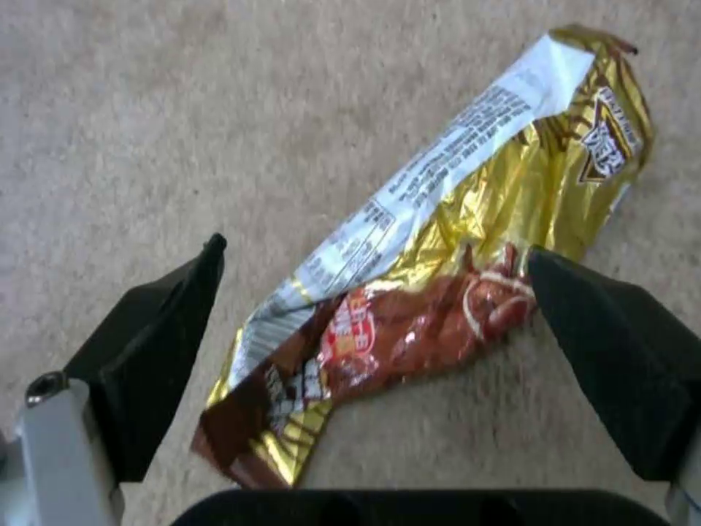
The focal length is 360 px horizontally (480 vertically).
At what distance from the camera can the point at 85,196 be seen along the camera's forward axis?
0.652 ft

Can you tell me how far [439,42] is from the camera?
0.600 ft

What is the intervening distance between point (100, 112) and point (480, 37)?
0.212 metres

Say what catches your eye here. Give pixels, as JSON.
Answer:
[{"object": "wrapper", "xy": [437, 286]}]

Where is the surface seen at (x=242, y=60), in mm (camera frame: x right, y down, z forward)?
(-58, -85, 194)

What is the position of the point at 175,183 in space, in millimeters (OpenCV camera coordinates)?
(-97, -34, 197)

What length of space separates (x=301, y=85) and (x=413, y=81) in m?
0.059

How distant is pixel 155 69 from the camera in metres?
0.202

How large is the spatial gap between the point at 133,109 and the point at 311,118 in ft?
0.344

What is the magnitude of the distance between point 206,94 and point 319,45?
6.7 centimetres

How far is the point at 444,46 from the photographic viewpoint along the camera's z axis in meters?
0.183

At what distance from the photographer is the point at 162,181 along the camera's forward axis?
0.649ft

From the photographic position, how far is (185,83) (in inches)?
7.92

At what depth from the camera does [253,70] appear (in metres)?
0.193

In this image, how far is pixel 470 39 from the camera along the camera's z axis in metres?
0.181
